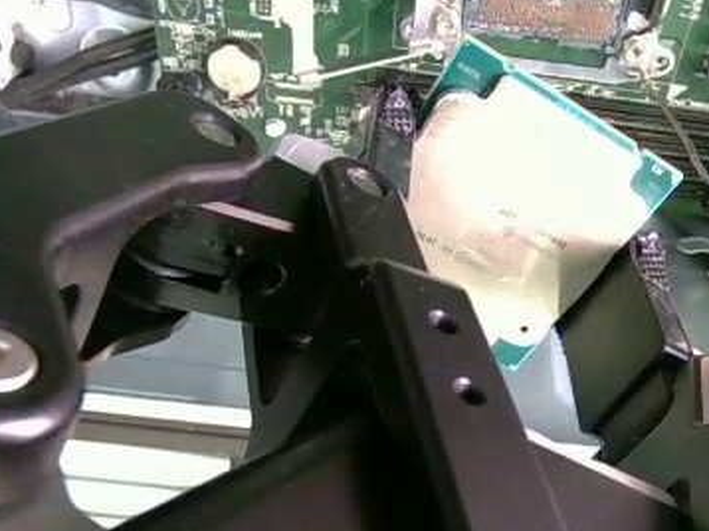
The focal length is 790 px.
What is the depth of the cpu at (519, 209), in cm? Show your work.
Actual size ≈ 4.4 cm
Edges: (420, 127), (597, 274)
Apparent size = √((597 − 420)² + (274 − 127)²) = 230 px
Distance from the camera = focal length × actual size / apparent size = 790 × 4.4 / 230 = 15.1 cm
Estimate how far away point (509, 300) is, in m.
0.158
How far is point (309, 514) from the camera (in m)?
0.072
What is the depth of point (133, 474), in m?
0.242
